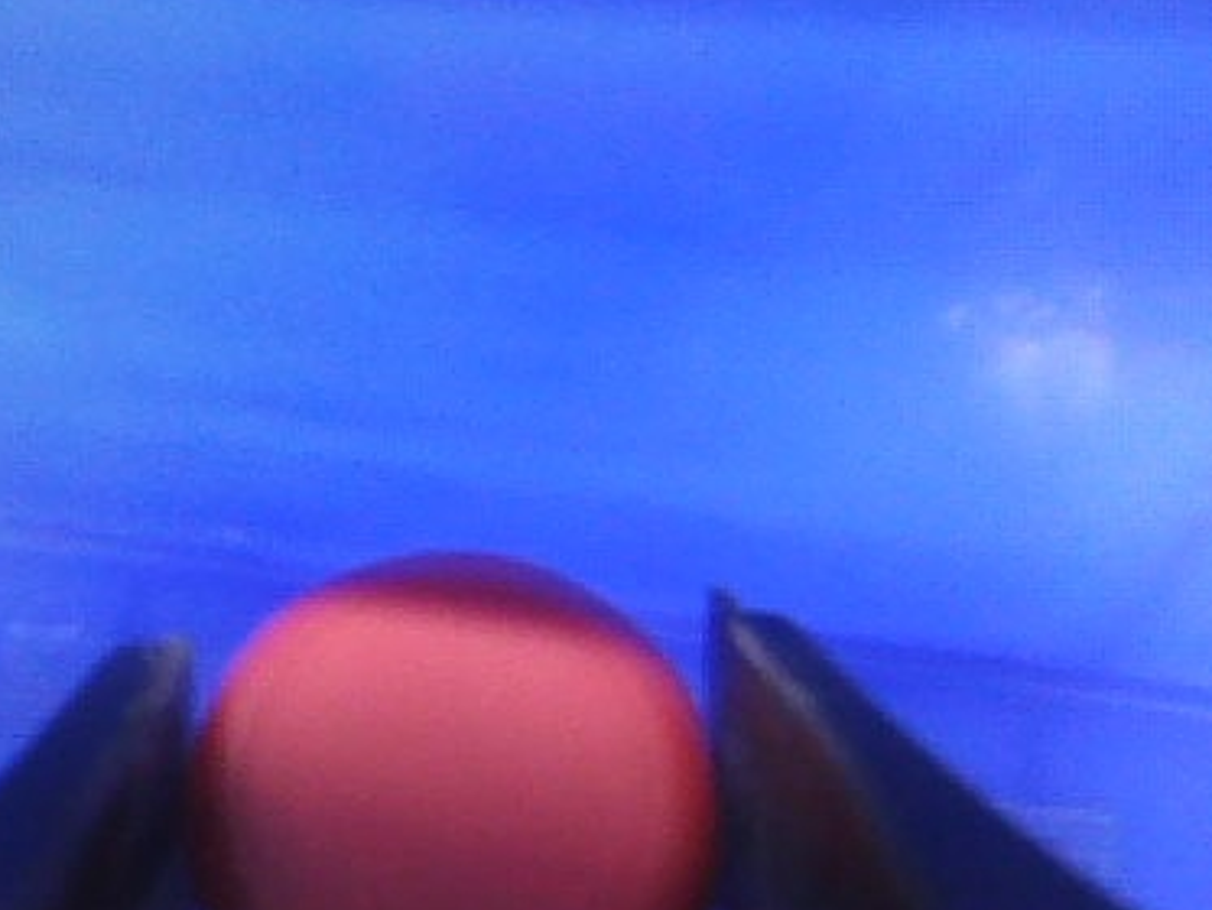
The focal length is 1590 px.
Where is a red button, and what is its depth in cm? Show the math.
Location: (453, 804)
Endpoints: (193, 819), (713, 819)
Span in pixels = 713 - 193 = 520 px
Physical span ≈ 3.5 cm
Distance from the camera = focal length × physical span / span in pixels = 1590 × 3.5 / 520 = 10.7 cm
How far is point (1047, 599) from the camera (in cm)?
13.9
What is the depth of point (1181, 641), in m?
0.141
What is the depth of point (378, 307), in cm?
11.2
